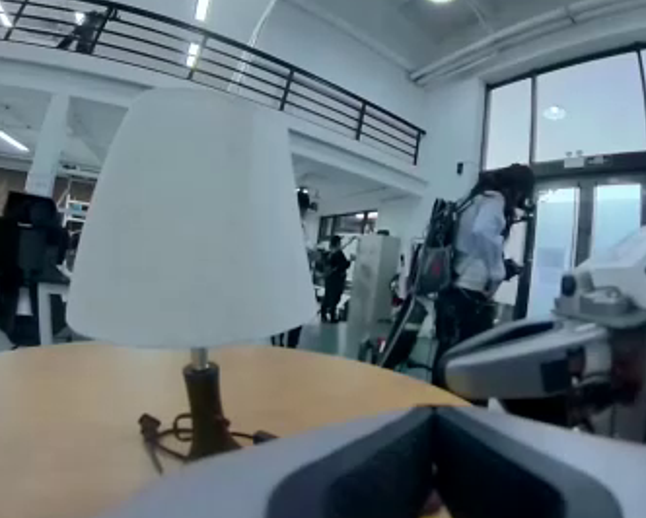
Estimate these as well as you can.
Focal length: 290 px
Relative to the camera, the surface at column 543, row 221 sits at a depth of 2.93 metres.
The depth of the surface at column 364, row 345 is 2.04 metres.
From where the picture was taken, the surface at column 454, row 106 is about 4.15 metres away.
